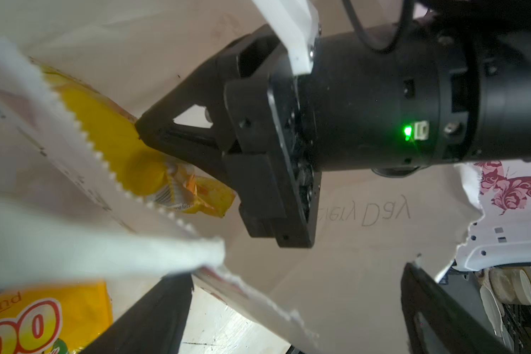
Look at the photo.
How much should the hand move up or down, in its own frame, to line up with the yellow packet at (30, 327)?
Answer:
Down 81 millimeters
Where along the depth axis is the yellow packet at (30, 327), counting from the camera?
Answer:
Around 154 millimeters
I need to center on the yellow packet at (30, 327). Shift left or right?
Answer:
Left
